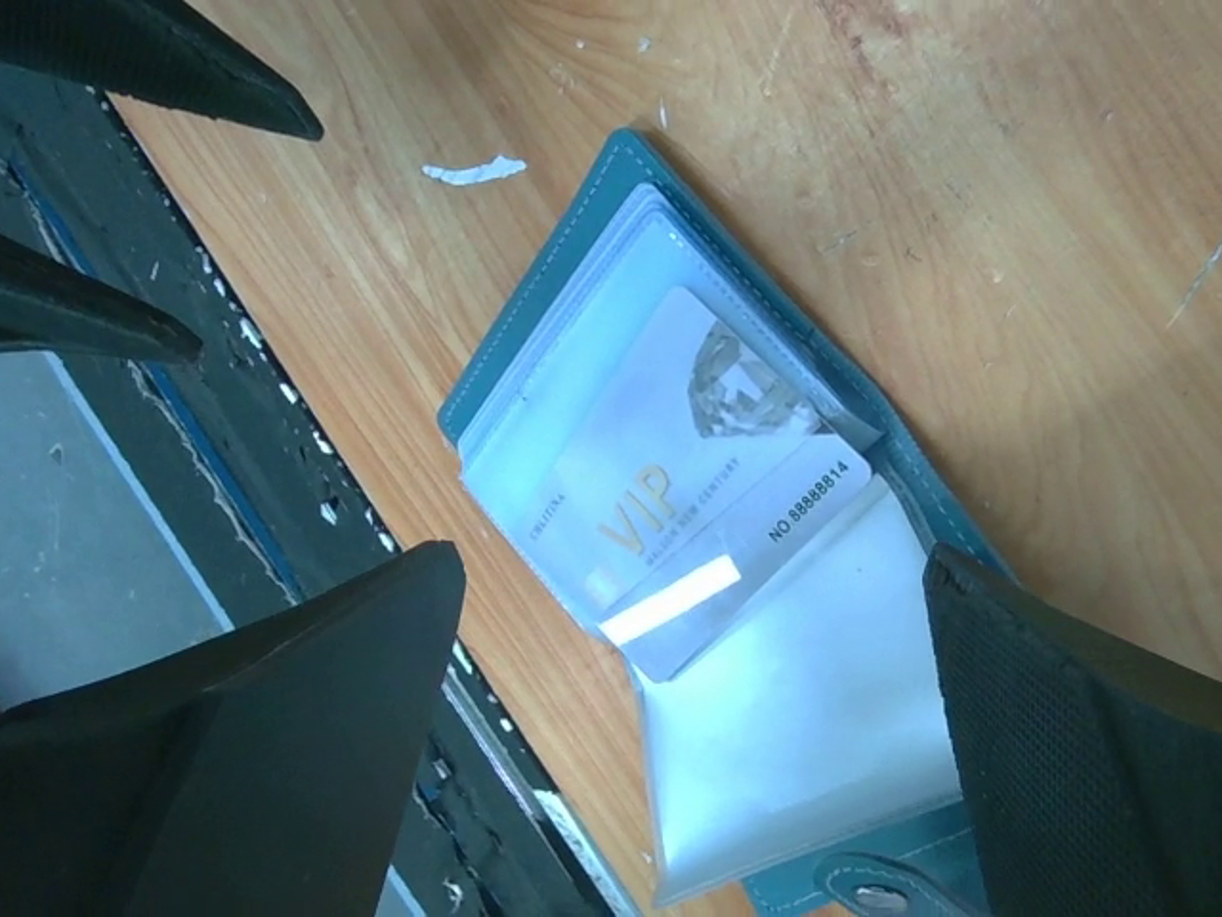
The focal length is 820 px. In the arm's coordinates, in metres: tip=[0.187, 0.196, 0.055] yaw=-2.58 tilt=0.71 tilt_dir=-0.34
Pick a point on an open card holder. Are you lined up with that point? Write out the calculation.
Open card holder: pixel (812, 726)
Where the gripper would land if lowered straight down: (747, 512)
Offset right in the image: about 0.018 m
Offset up in the image: about -0.043 m
Image right, in the arm's axes = (cos(yaw), sin(yaw)) = (cos(-2.58), sin(-2.58)) = (-0.846, -0.533)
Image up, in the arm's axes = (-sin(yaw), cos(yaw)) = (0.533, -0.846)
Move = offset right * image right + offset up * image up = 0.018 * (-0.846, -0.533) + (-0.043) * (0.533, -0.846) = (-0.038, 0.027) m
Target = tip + move = (0.187, 0.196) + (-0.038, 0.027) = (0.149, 0.223) m
Distance to move = sqrt((-0.038)^2 + 0.027^2) = 0.047 m
Lined up (within 0.02 m)? 0.047 >= 0.02, so no
